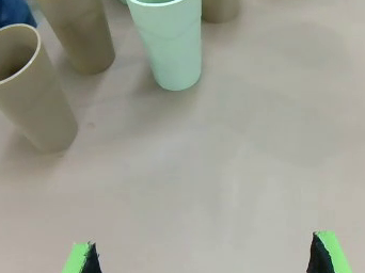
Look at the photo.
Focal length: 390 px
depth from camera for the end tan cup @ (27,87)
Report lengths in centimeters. 37.5
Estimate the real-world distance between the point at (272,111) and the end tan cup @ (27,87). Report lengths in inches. 11.9
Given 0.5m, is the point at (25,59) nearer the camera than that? yes
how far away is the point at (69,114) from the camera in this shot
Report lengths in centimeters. 47.4
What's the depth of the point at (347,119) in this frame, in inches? 18.8
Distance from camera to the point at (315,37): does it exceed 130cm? no
